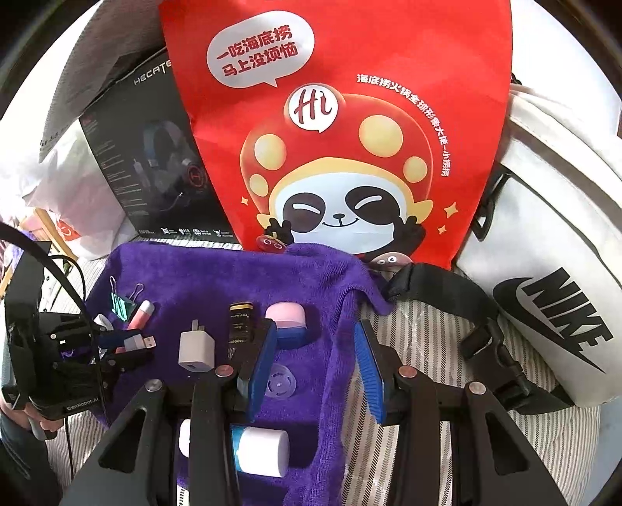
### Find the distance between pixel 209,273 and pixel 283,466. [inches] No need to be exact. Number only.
8

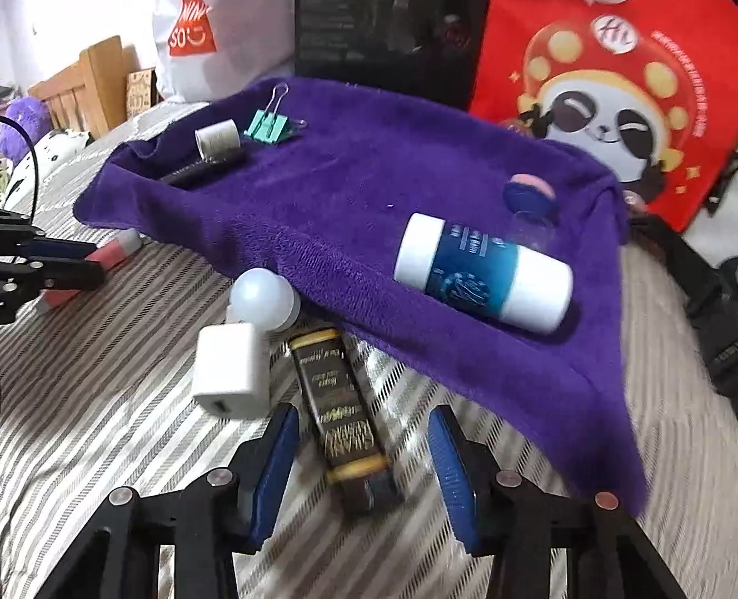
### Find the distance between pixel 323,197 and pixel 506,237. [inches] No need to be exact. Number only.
5

